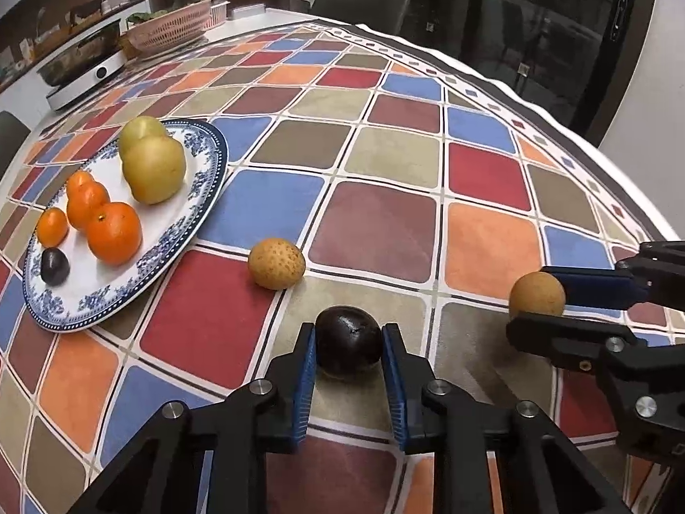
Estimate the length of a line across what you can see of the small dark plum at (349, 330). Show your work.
Physical size ≈ 2.8 cm
Edges: (349, 306), (349, 376)
Size in the image = 376 - 306 = 70 px
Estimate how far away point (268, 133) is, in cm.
23.1
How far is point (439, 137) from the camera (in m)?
0.233
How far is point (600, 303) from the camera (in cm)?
9.9
